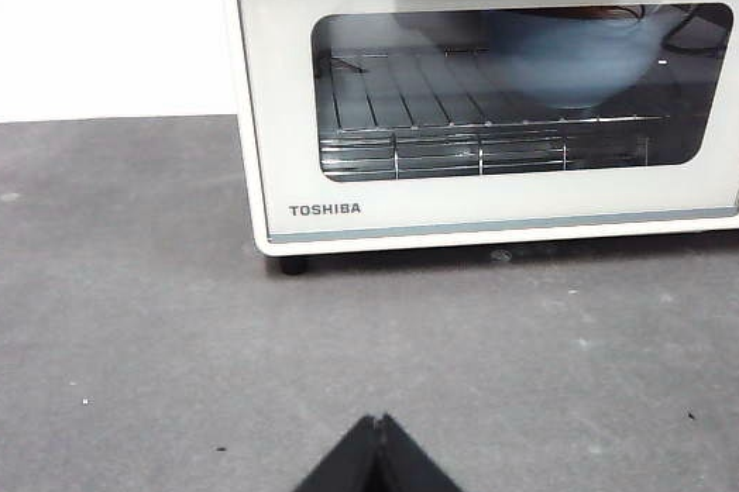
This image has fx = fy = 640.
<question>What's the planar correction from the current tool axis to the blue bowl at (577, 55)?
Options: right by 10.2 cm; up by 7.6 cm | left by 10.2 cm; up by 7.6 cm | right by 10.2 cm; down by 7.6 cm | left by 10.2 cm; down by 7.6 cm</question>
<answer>right by 10.2 cm; up by 7.6 cm</answer>
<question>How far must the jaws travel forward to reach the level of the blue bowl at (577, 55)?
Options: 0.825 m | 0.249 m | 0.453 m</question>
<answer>0.249 m</answer>
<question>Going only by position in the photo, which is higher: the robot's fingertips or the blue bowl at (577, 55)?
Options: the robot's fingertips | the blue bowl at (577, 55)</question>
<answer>the blue bowl at (577, 55)</answer>
